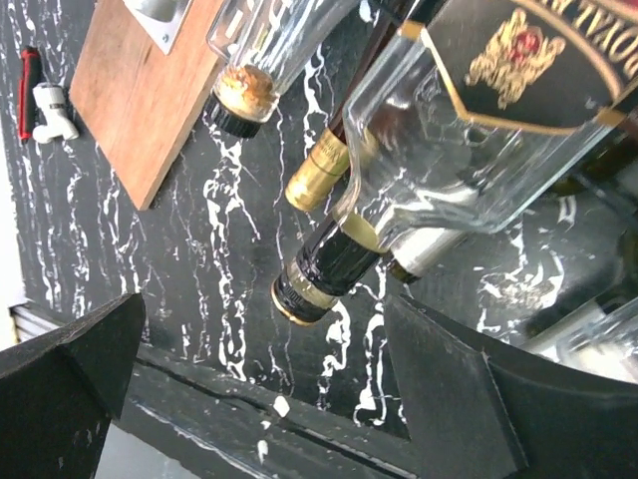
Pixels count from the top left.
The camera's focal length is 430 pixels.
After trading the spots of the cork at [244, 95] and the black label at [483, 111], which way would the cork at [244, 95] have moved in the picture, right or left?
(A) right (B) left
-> A
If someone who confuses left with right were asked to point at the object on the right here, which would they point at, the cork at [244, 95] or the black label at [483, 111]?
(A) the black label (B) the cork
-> B
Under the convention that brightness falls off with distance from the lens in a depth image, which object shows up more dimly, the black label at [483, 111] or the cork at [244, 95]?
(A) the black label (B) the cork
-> B
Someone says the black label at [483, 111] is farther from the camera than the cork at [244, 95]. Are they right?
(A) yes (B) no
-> B
